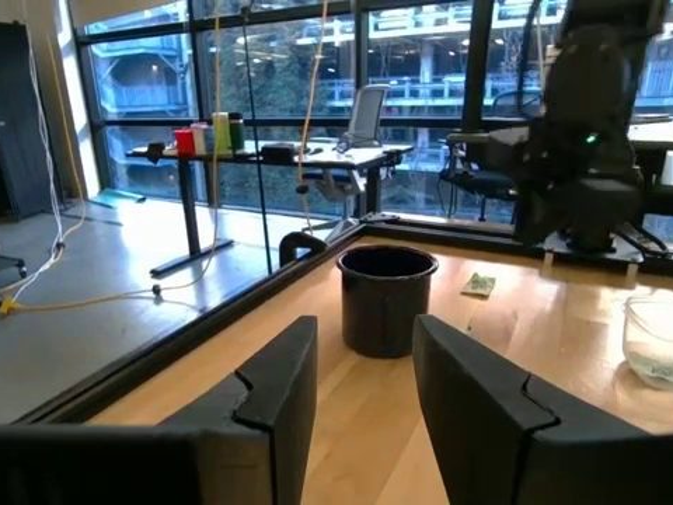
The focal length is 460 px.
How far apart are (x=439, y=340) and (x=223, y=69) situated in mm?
3794

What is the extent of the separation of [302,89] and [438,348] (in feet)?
11.285

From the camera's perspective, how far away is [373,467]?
321mm

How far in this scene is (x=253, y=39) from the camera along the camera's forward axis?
130.76 inches

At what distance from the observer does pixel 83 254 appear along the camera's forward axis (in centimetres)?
306.8

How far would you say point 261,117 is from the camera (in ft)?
11.404

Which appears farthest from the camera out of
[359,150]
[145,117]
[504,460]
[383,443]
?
[145,117]

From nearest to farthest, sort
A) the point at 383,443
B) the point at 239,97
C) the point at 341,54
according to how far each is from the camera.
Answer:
the point at 383,443, the point at 341,54, the point at 239,97

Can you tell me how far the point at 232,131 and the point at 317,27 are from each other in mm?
1217

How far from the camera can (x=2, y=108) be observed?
3.365 metres

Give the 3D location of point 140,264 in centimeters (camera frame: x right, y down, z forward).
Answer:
(-127.0, 7.8, 287.4)

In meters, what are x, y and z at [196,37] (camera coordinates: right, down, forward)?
(-1.098, -1.690, 3.508)

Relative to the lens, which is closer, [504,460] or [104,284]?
[504,460]

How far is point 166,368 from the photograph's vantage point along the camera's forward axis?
0.442 meters

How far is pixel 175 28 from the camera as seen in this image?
3.547m

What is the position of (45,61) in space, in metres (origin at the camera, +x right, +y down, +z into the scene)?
(-2.462, -1.620, 3.696)

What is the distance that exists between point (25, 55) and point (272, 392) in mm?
4533

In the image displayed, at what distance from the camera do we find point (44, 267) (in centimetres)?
280.4

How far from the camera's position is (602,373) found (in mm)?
427

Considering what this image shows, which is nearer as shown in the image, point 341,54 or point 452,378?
point 452,378

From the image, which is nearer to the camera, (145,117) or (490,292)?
(490,292)

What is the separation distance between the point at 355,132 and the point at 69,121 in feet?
9.007

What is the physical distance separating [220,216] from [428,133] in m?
1.743
